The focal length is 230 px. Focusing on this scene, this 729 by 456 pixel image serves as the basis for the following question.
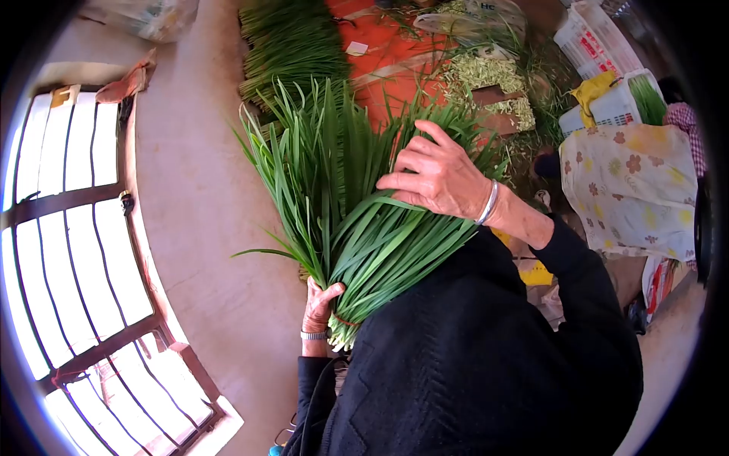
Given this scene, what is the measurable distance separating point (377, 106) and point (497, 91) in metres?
0.658

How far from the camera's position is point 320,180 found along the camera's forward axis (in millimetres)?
277

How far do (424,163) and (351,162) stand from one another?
94 mm

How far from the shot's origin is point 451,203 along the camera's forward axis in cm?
24.7

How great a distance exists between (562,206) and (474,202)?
1315 millimetres

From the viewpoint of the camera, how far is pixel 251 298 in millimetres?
886

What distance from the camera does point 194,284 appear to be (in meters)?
0.631

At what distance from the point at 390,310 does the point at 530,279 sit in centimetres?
105.8

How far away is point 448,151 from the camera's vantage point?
0.239 meters

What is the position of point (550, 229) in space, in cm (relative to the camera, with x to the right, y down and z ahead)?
(25.1, -0.2, 22.8)

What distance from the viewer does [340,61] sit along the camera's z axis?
112.1cm

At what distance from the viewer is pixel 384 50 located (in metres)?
1.109

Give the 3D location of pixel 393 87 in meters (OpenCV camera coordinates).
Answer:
(0.192, -0.769, 1.069)

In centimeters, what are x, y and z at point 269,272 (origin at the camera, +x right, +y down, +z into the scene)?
(-42.0, 20.1, 104.4)

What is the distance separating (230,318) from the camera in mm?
735

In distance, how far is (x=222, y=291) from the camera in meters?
0.734

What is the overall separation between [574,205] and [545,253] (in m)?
0.931
